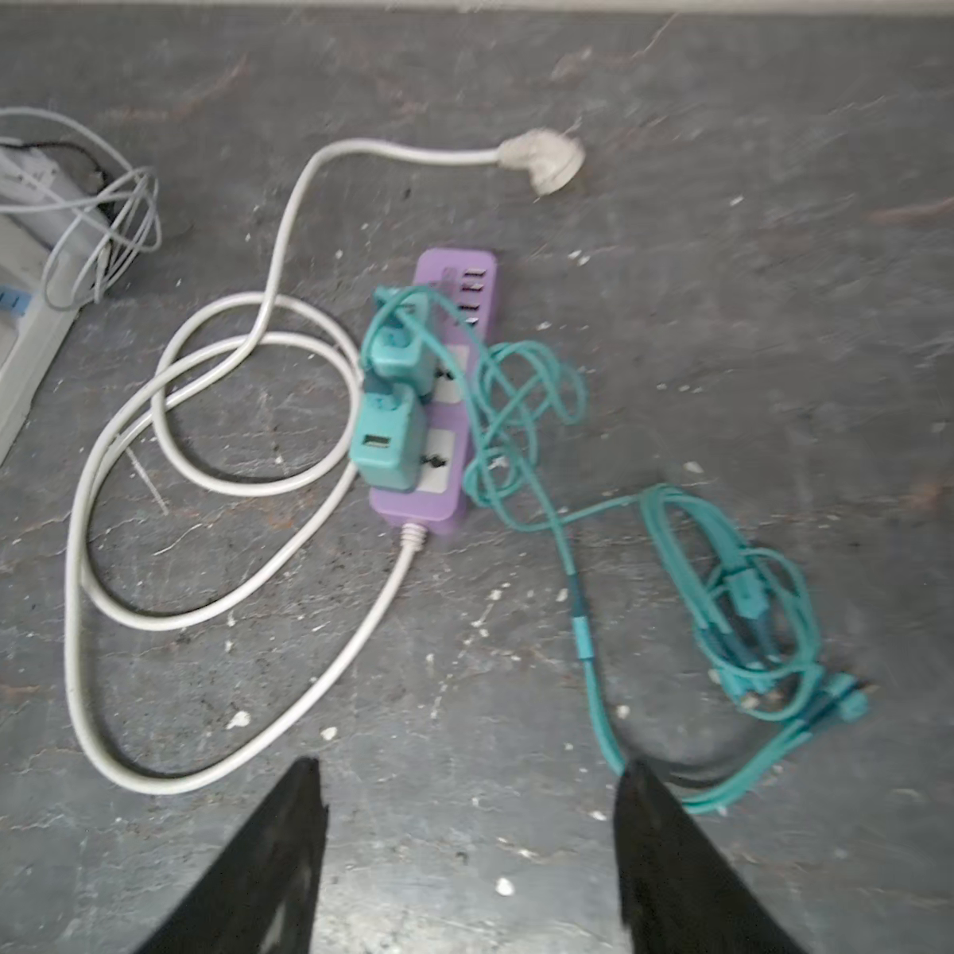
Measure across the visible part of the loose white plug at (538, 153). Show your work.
Actual span ≈ 4.6 cm
Endpoints: (514, 136), (571, 178)
Span in the image = √((571 - 514)² + (178 - 136)²) = 71 px
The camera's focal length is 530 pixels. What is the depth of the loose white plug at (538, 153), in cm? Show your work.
Distance = focal length · actual span / span in the image = 530 · 4.6 / 71 = 34.3 cm
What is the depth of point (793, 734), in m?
0.26
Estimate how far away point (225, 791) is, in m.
0.29
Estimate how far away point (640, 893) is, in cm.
8.0
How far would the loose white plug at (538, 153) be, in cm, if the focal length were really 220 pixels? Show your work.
Distance = focal length · actual span / span in the image = 220 · 4.6 / 71 = 14.3 cm
